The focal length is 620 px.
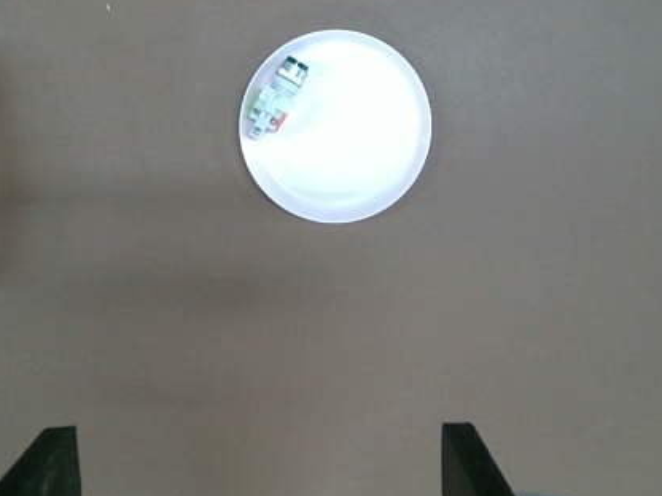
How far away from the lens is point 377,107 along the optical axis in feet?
1.976

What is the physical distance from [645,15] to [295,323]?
0.459 metres

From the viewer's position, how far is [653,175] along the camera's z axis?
0.623m

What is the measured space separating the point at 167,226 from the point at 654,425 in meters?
0.555

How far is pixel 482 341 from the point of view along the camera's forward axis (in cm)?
65.6

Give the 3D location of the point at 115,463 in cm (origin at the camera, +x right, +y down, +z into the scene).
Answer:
(-23.8, 23.7, 68.0)

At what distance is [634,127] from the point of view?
613 mm

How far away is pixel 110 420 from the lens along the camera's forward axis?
669 mm

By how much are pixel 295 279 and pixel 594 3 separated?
39.7cm

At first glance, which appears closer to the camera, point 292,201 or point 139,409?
point 292,201

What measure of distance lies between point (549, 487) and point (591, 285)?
0.228 metres

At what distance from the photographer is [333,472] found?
2.249ft

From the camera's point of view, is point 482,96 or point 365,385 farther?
point 365,385

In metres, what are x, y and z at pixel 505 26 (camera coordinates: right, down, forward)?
(0.168, -0.215, 0.591)

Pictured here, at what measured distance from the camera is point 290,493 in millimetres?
690

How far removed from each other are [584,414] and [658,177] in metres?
0.259

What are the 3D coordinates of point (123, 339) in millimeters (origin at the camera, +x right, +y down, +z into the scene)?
(-221, 97, 651)

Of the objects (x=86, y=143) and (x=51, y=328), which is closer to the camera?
(x=86, y=143)

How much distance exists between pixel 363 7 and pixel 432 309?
1.022 ft

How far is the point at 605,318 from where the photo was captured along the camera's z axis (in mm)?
654

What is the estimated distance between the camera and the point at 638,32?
0.594 metres
